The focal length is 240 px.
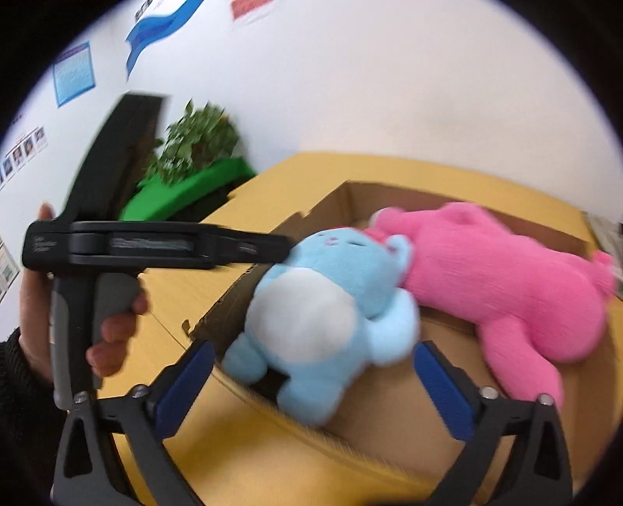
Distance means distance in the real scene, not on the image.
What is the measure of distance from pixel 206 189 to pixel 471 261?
1.071 meters

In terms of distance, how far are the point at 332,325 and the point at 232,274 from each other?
0.263 m

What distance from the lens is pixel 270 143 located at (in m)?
0.941

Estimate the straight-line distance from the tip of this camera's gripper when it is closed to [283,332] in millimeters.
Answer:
66

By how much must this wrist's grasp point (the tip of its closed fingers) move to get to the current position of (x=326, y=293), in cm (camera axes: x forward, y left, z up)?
(6.6, -1.0, 1.6)

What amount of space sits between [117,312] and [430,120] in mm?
813

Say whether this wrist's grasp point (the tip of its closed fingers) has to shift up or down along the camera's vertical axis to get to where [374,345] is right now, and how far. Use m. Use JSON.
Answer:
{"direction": "down", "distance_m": 0.029}

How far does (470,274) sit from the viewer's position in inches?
7.70

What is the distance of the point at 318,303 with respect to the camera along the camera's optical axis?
7.51 inches

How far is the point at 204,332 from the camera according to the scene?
0.223 meters

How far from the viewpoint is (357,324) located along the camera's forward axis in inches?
7.53

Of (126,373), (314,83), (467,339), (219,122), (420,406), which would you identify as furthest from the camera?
(219,122)

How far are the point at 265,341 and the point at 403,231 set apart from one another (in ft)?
0.729

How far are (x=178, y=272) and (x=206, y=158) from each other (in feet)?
2.632

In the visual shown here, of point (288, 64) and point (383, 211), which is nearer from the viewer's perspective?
point (383, 211)

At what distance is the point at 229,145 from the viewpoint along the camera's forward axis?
0.976 m

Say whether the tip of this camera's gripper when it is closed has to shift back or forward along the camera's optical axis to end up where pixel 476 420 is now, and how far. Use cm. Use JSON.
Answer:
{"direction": "back", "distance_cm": 7.6}

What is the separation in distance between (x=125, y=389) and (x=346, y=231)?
1.269ft

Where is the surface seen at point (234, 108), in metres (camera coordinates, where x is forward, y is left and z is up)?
(0.884, 0.357, 0.738)

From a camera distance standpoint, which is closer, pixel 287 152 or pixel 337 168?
pixel 337 168

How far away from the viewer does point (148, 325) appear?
0.337 metres

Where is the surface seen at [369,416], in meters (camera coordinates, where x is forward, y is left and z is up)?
(0.198, -0.056, -0.143)

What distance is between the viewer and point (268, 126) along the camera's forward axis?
34.62 inches

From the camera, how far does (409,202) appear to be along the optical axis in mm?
351

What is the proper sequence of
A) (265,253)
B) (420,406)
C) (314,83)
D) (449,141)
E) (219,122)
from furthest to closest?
(219,122) > (314,83) > (449,141) > (420,406) > (265,253)

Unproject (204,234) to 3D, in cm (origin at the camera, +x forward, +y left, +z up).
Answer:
(10.1, 4.9, 1.6)

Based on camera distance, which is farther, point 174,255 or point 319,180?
point 319,180
